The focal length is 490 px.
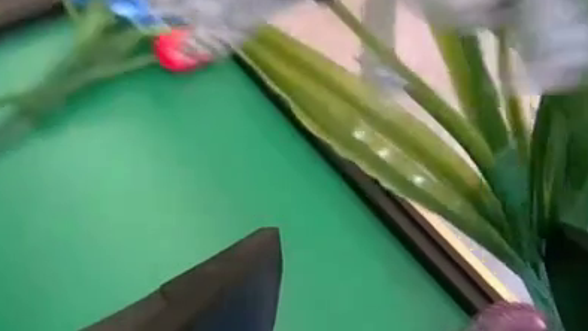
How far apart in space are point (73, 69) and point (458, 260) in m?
0.34

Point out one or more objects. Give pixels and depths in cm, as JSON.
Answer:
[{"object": "stems", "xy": [512, 160], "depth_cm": 10.8}]

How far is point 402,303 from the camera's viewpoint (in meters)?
0.33

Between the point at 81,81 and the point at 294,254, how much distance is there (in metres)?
0.23

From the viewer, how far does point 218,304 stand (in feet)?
0.25

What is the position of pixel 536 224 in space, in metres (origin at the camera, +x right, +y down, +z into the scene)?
(0.058, 0.014, 0.110)

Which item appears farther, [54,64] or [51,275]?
[54,64]

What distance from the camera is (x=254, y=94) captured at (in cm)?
43.8

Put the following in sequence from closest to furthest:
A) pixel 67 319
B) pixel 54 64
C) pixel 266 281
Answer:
pixel 266 281 < pixel 67 319 < pixel 54 64

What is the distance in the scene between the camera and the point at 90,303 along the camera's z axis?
13.40 inches

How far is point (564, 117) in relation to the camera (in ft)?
0.32

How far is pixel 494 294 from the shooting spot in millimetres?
318

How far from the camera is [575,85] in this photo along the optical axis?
3.65 inches

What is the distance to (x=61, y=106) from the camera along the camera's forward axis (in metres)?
0.43

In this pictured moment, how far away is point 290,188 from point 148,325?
1.044 feet

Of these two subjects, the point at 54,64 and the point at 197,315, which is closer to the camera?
the point at 197,315

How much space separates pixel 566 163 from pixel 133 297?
12.02 inches

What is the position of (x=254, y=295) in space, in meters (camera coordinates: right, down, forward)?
(-0.007, 0.024, 0.091)
